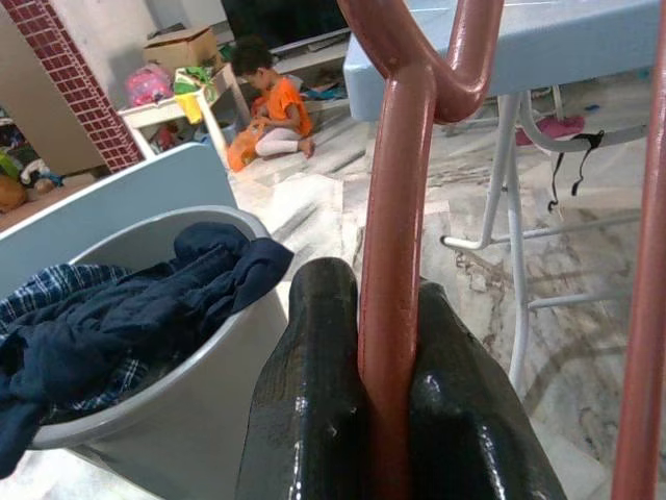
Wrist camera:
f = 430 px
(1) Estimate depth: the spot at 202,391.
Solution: 343 millimetres.
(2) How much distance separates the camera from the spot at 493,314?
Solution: 1054 millimetres.
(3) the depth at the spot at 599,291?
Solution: 1015 millimetres.
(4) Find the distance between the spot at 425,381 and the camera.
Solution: 60 millimetres.
